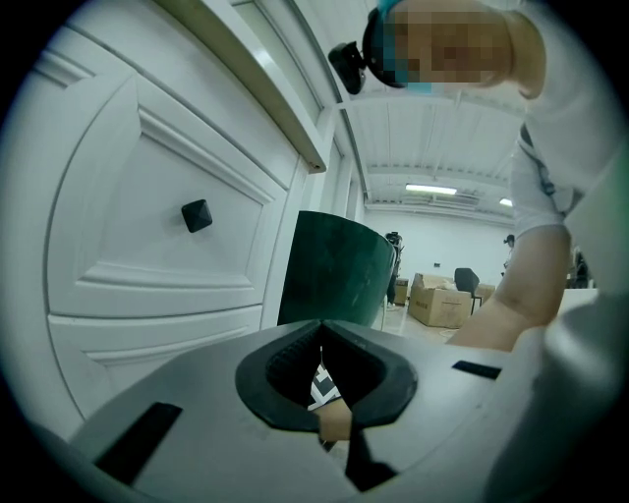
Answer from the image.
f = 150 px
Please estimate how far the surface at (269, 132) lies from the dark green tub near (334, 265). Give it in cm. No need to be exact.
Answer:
40 cm.
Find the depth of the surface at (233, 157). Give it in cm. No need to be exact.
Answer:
16 cm.
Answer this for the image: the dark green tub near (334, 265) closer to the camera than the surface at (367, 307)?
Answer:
Yes.
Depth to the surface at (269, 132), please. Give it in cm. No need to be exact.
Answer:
21 cm.
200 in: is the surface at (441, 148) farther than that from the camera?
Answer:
No.
